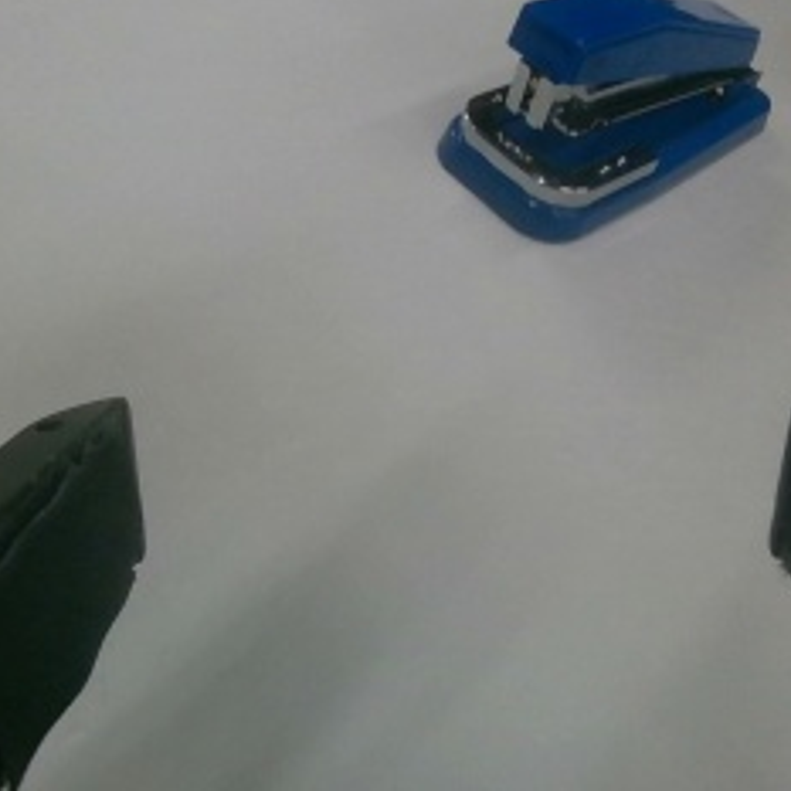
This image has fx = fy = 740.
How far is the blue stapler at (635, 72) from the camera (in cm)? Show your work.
Real size ≈ 10.0 cm
Endpoints: (463, 180), (728, 15)
Size in pixels = sqrt((728 - 463)^2 + (180 - 15)^2) = 312 px
Depth = focal length * real size / size in pixels = 740 * 10.0 / 312 = 23.7 cm
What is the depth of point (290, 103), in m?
0.248
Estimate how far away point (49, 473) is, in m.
0.075
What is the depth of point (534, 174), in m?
0.219
